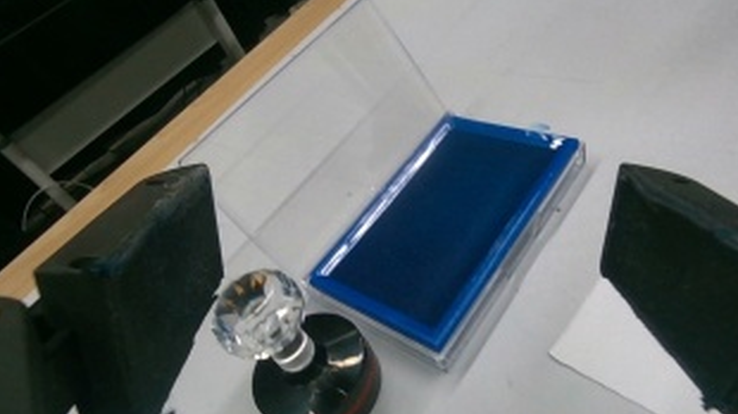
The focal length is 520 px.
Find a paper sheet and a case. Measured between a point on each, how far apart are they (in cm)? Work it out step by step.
Paper sheet: pixel (608, 348), depth ~ 20.4 cm
Case: pixel (391, 198), depth ~ 27.9 cm
Difference in the image plane ~ 10.6 cm
Depth difference = 27.9 - 20.4 = 7.5 cm
Total distance = sqrt(difference in the image plane**2 + depth difference**2) = sqrt(10.6**2 + 7.5**2) = 13.0 cm
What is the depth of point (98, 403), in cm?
7.2
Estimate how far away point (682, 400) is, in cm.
18.4
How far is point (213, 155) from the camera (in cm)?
24.0
